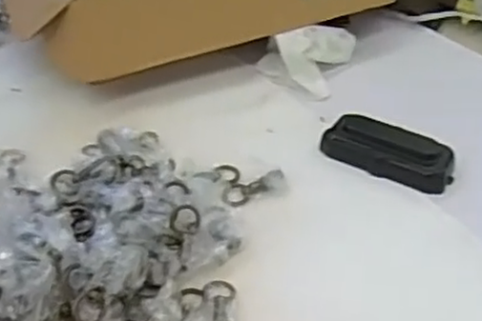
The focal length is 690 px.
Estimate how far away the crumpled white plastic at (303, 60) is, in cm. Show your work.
Edge pixels: (258, 60), (329, 96)
Physical span ~ 7.9 cm
Apparent span = sqrt((329 - 258)**2 + (96 - 60)**2) = 80 px
Depth = focal length * physical span / apparent span = 690 * 7.9 / 80 = 68.1 cm
